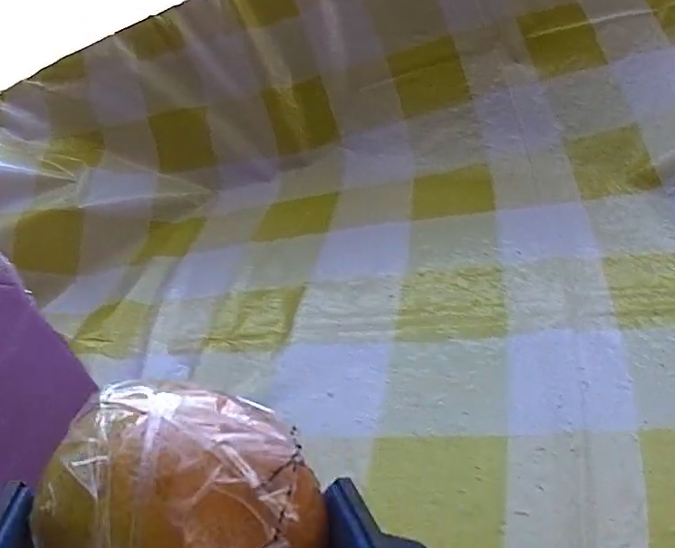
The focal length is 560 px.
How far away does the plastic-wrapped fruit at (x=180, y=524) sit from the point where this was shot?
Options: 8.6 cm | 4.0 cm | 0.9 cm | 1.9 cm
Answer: 8.6 cm
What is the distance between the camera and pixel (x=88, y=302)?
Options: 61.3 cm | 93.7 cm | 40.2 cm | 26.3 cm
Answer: 40.2 cm
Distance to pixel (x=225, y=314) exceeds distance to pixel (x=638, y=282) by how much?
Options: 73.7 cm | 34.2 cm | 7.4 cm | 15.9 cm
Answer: 7.4 cm
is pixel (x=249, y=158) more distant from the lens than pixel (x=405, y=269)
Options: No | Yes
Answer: Yes
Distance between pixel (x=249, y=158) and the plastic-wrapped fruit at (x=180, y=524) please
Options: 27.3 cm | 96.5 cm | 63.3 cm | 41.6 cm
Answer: 41.6 cm
